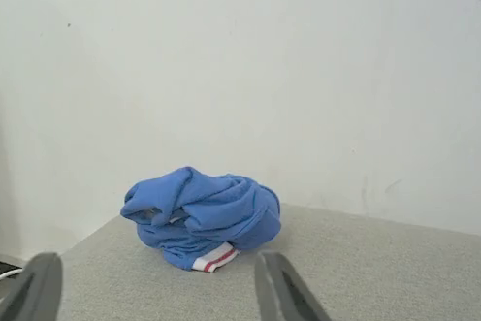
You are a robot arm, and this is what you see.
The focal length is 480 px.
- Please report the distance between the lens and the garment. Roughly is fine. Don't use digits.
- Four hundred eight millimetres
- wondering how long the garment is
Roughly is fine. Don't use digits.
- One hundred forty-four millimetres
